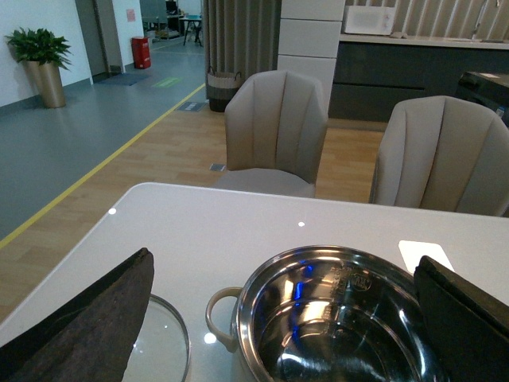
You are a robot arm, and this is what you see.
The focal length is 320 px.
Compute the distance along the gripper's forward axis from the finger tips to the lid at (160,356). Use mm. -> Around 188 millimeters to go.
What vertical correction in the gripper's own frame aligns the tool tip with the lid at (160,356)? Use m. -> Move 0.34 meters down.
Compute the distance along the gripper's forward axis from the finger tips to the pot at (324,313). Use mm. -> Around 218 millimeters to go.
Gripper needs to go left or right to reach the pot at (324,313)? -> I'd say right.
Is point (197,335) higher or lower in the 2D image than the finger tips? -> Point (197,335) is lower in the 2D image.
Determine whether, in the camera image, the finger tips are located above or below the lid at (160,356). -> In the camera image, the finger tips are above the lid at (160,356).
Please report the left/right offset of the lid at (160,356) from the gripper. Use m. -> 0.14 meters to the left.
